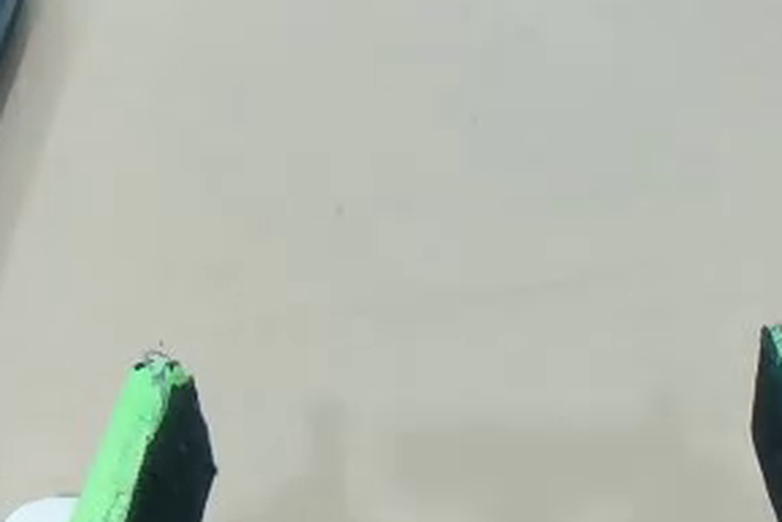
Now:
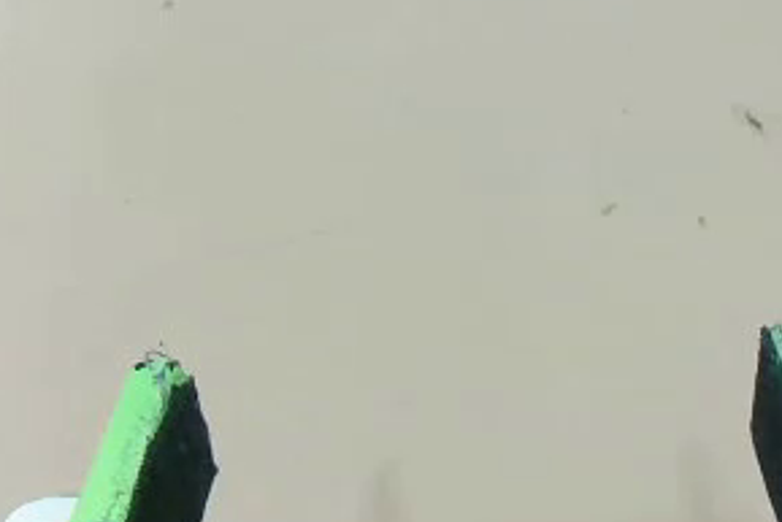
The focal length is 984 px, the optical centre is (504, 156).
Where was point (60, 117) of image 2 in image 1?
[255, 90]
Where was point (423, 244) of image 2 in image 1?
[697, 312]
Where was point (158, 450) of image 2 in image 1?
on the gripper
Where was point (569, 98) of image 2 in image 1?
out of view
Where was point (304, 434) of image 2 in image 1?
[546, 521]
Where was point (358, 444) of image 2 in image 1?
out of view
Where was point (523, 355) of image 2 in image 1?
out of view
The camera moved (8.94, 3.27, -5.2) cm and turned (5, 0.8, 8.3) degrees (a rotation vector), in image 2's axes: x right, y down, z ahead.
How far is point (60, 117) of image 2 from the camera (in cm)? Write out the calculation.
Match in image 1: (255, 90)
Lens distortion: too large to triangulate
Depth ≈ 35.8 cm
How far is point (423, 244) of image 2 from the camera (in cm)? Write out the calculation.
Match in image 1: (697, 312)
Lens distortion: small
Corrected for the turn = (697, 312) rotated by (-5, -0.8, -8.3) degrees = (713, 371)
Parallax in x = 713 - 423 = 290 px
Pixels from centre = 713 - 504 = 209 px
Depth = (focal length × move right - pixels from centre × move ahead) / parallax = (984 × 8.94 - 209 × (-5.2)) / 290 = (8796.96 - (-1086.8)) / 290 = 9883.76 / 290 = 34.1 cm
